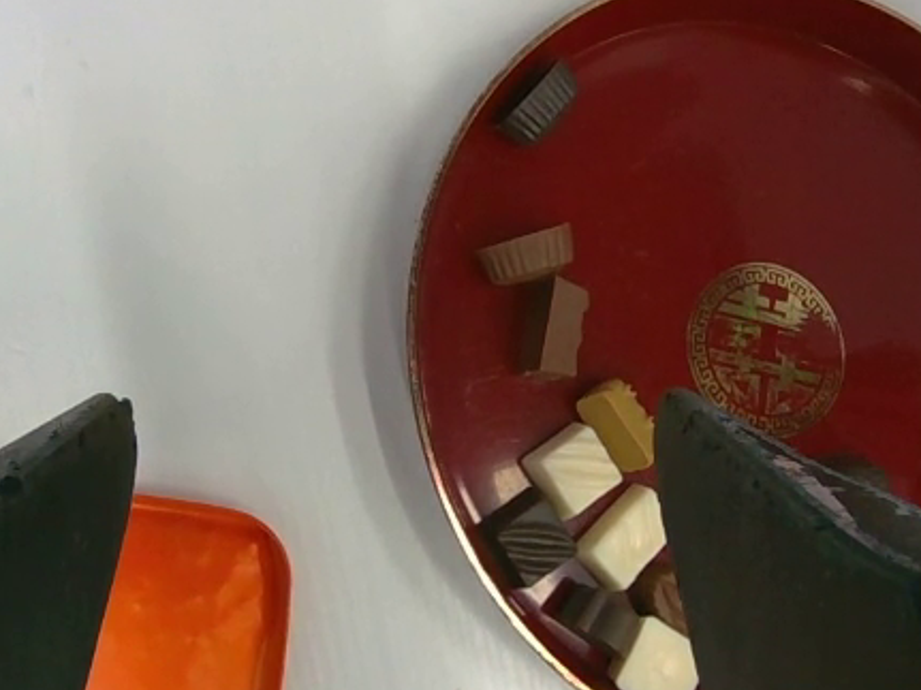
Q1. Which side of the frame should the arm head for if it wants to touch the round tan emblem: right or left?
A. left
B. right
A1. B

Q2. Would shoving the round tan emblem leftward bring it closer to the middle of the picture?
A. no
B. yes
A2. B

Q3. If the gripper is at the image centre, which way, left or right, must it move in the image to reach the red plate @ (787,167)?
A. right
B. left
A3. A

